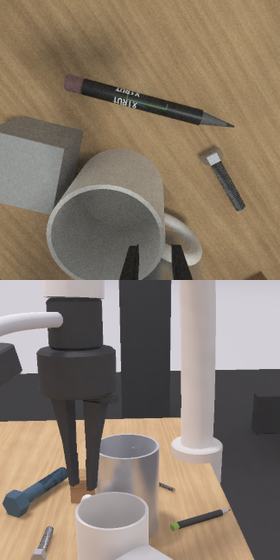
31 centimetres: is the bolt at (222, 176) farther than that from the camera? Return a boolean.
false
Does the marker at (141, 102) lie farther from the camera than the mug at (114, 218)? Return a boolean.
false
Identify whichever of the block at (29, 163) and the spot at (92, 242) lies farther from the camera. Tell me briefly.
The spot at (92, 242), I'd say.
Depth of the spot at (229, 204) from the viewer? (Unit: cm) Tell me briefly.
Around 25.7 centimetres.
what depth is the spot at (155, 80) at
(Unit: cm) Answer in a sentence.
The camera is 23.2 centimetres from the spot at (155, 80).
Estimate how far the mug at (114, 218) lies from the bolt at (222, 176) in the physical scene. (Unit: cm) Tell me briefly.
Close to 10.5 centimetres.
Seen from the camera, which is farther off, the spot at (40, 37) or the spot at (226, 256)? Answer in a sentence.
It's the spot at (226, 256).
How much distance lies between the block at (29, 163) and the spot at (155, 80), point to point? (Unit: cm) Tell me briefly.
Around 11.4 centimetres, point to point.
